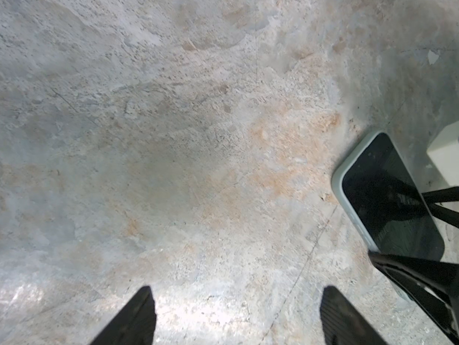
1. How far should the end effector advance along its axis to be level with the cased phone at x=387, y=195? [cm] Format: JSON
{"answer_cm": 12.5}
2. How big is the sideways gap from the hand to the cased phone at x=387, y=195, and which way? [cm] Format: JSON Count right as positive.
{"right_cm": 14.0}
